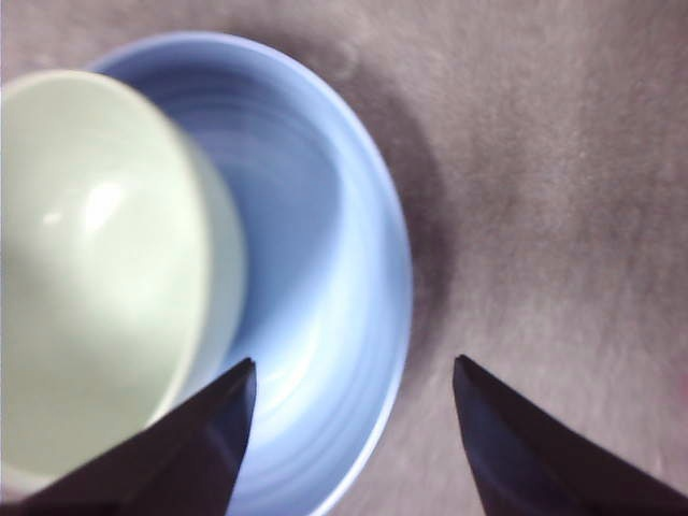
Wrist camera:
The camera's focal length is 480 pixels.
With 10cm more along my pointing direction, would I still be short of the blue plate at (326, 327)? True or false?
False
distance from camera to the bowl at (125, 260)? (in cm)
About 22.5cm
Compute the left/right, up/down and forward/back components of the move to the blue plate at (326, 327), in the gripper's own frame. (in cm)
Left: 1.1cm, down: 2.1cm, forward: 6.1cm
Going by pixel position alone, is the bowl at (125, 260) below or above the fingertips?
Above
